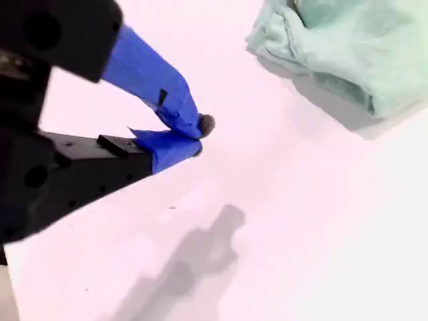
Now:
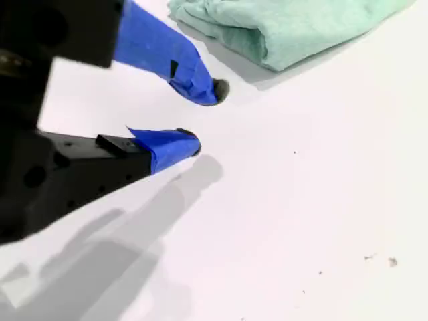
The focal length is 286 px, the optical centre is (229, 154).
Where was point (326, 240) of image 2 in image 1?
out of view
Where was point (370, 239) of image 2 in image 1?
out of view
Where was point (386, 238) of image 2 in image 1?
out of view
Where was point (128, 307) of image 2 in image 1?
out of view
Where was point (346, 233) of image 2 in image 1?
out of view
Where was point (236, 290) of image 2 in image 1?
out of view
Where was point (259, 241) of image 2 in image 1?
out of view
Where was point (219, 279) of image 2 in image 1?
out of view
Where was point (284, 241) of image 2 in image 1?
out of view
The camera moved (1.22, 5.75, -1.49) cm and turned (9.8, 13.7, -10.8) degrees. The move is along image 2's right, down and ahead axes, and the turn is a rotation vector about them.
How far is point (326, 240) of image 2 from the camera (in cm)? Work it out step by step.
In image 1: out of view, so can't triangulate
Depth by eye ≈ 11.7 cm
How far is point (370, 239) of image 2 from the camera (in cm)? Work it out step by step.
In image 1: out of view, so can't triangulate
Depth by eye ≈ 11.4 cm
